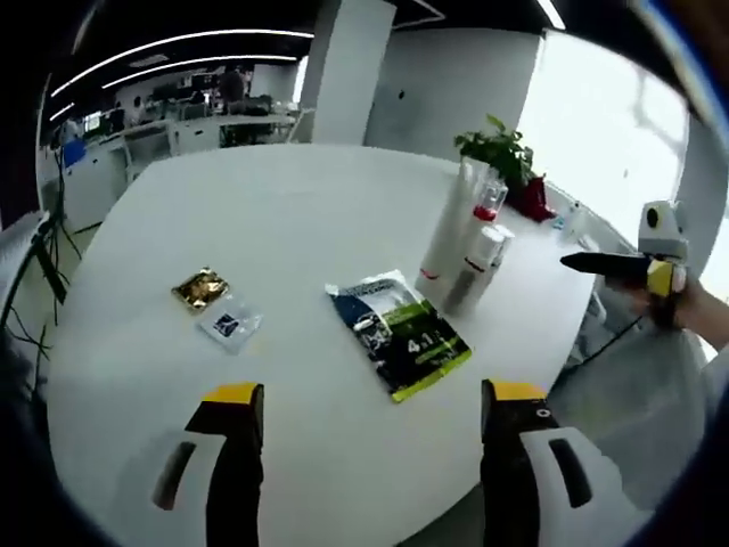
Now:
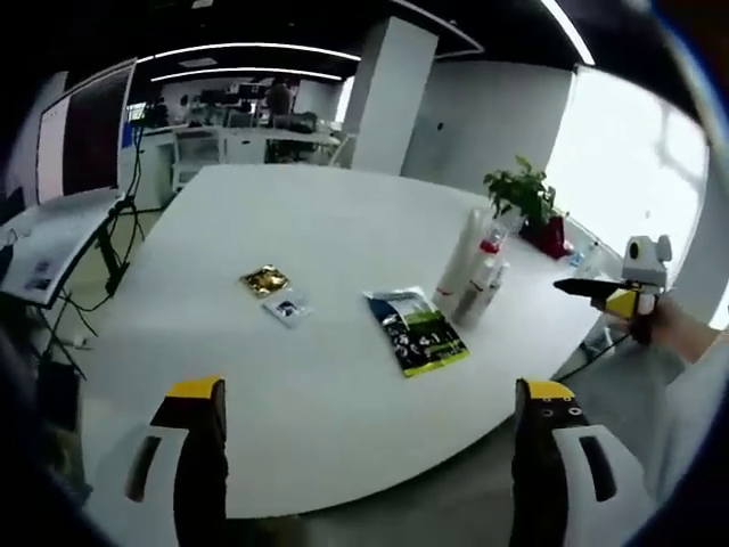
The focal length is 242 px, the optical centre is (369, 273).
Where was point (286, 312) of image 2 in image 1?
[226, 331]
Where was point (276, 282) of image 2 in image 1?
[213, 289]
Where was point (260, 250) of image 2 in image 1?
[197, 249]
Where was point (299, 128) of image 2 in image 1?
[254, 111]
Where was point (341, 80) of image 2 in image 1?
[295, 60]
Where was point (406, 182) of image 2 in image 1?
[371, 152]
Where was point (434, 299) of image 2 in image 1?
[418, 285]
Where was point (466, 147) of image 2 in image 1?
[430, 115]
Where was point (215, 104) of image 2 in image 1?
[169, 100]
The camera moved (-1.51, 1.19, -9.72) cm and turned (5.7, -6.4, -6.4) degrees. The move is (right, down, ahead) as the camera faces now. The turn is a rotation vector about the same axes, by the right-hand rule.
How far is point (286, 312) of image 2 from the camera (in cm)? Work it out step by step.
In image 1: (226, 331)
Lens distortion: too large to triangulate
Estimated depth ≈ 32.4 cm
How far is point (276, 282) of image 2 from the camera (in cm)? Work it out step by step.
In image 1: (213, 289)
Lens distortion: too large to triangulate
Estimated depth ≈ 36.8 cm
